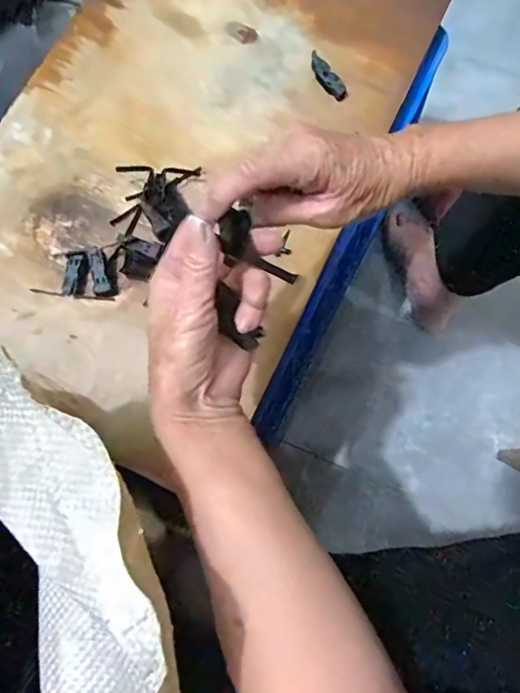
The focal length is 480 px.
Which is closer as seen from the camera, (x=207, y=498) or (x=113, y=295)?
(x=207, y=498)

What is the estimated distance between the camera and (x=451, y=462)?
2.339 ft

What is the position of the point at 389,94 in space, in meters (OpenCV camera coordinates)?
(0.145, -0.279, 0.522)

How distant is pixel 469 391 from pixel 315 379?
0.245m

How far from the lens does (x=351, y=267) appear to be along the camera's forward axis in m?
0.787

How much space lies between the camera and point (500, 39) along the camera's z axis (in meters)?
0.881

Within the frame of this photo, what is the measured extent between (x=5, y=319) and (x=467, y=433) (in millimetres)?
642

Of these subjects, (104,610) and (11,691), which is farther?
(11,691)

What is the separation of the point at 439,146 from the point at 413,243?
0.462 meters

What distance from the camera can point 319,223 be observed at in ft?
1.051

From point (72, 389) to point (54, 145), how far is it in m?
0.273

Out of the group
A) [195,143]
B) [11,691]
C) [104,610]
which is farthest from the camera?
[195,143]

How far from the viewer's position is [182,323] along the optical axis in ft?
0.914

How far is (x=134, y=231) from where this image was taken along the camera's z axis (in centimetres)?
50.3

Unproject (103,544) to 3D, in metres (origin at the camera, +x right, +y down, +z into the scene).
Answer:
(-0.077, 0.099, 0.242)

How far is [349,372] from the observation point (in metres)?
0.774

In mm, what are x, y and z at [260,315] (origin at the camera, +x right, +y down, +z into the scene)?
(1, -19, 303)

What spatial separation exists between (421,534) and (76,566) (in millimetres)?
571

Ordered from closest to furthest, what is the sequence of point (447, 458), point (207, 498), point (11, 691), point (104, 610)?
point (104, 610)
point (207, 498)
point (11, 691)
point (447, 458)

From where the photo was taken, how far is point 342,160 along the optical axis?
295mm

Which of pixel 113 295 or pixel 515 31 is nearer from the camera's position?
pixel 113 295

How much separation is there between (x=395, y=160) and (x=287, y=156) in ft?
0.243

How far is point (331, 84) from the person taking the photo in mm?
516
